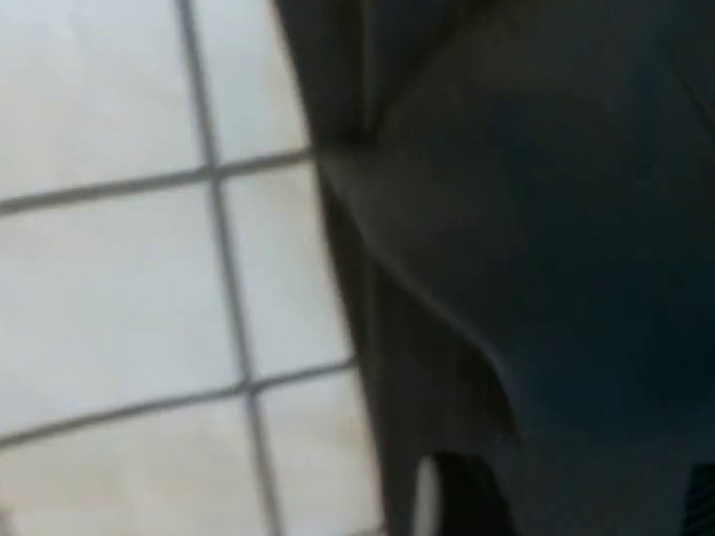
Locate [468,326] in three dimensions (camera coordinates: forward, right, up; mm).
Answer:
(152, 18, -10)

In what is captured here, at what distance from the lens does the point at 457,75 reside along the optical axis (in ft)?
0.444

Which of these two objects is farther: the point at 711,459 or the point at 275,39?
the point at 711,459

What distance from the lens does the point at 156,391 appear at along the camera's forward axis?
144mm

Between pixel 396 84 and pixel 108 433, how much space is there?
0.072 metres

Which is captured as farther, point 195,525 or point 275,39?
point 195,525

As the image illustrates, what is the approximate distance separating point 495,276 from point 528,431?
0.033 m

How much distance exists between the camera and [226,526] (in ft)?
0.524

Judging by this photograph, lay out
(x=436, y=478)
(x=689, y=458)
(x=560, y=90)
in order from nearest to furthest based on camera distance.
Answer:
(x=436, y=478) < (x=560, y=90) < (x=689, y=458)

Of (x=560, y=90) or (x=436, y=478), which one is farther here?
(x=560, y=90)

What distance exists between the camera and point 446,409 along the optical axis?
15.9cm

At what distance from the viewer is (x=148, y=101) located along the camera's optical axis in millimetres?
123

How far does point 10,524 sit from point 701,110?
132 mm

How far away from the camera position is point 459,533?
9.7 centimetres

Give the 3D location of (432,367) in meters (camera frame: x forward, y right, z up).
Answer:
(0.155, 0.013, -0.017)

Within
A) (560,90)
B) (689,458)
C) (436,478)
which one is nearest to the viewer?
(436,478)

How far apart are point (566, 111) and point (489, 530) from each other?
7.1cm

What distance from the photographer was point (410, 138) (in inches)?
5.40

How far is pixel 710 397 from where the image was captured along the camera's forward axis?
172 mm

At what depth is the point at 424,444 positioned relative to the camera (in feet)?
0.527

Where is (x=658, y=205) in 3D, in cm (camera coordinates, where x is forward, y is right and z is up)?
(15.4, 4.9, 1.0)

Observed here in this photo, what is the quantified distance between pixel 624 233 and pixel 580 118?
0.075ft

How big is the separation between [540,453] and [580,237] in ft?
0.138
